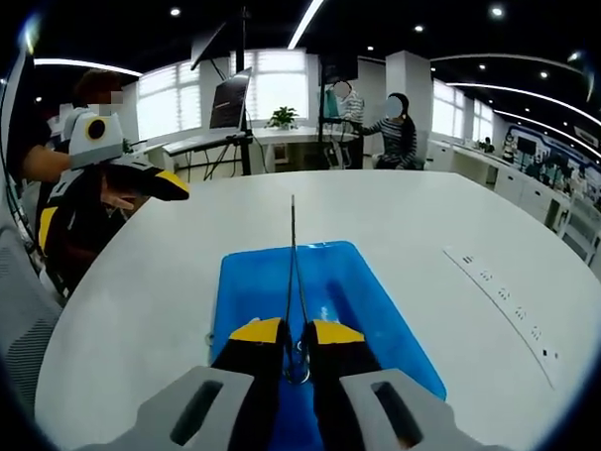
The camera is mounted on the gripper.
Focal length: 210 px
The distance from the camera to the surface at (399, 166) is 1.68 metres.
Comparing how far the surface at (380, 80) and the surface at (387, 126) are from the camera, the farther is the surface at (380, 80).
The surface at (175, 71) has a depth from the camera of 2.88 metres.
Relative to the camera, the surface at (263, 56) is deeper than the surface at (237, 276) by 2.91 metres.
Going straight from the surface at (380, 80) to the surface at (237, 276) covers 4.94 metres.
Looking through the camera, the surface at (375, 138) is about 3.91 metres away.
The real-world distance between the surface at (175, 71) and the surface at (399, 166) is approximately 4.59 metres.
